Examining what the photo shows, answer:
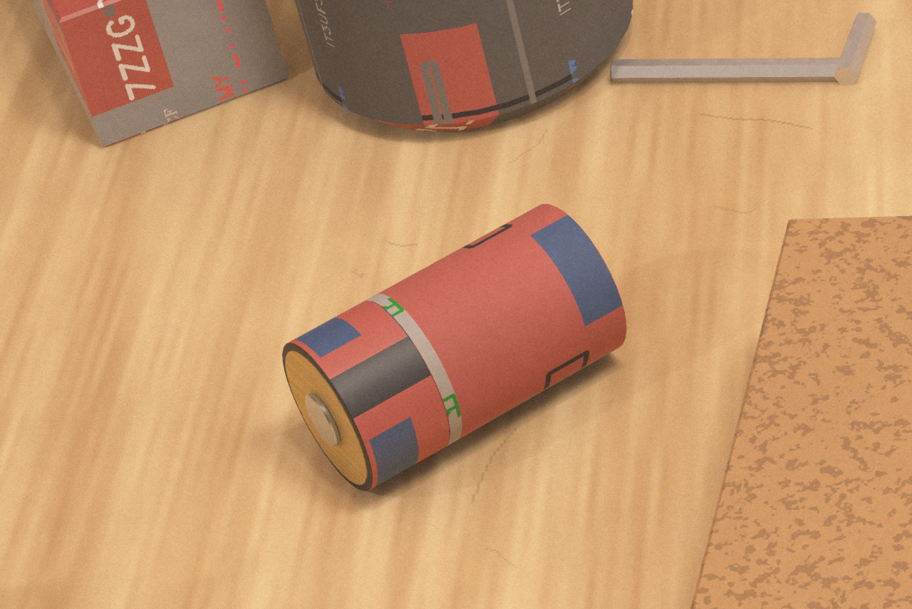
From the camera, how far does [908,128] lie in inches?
25.04

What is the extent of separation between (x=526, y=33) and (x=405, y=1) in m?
0.029

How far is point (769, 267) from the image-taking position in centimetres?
60.8

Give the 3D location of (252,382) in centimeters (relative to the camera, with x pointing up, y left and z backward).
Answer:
(-1.6, 4.3, -61.4)

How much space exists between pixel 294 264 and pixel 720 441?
0.122 metres

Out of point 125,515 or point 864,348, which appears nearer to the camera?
point 864,348

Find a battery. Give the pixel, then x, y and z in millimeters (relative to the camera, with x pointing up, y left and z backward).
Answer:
[454,345], at (-8, 0, -564)

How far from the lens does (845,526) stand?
486 millimetres

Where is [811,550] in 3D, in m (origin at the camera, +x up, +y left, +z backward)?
(-0.041, -0.059, -0.483)

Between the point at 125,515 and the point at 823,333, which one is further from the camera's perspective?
the point at 125,515

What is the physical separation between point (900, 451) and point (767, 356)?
3.7 cm

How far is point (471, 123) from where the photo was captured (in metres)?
0.667

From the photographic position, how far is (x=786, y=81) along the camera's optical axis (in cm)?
66.0

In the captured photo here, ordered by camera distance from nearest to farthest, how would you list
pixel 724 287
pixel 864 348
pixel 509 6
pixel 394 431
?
pixel 864 348 < pixel 394 431 < pixel 724 287 < pixel 509 6

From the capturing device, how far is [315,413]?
57.2 cm

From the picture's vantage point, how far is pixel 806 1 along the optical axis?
2.248ft

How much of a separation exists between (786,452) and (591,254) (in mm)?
85

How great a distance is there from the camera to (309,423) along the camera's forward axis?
1.918 ft
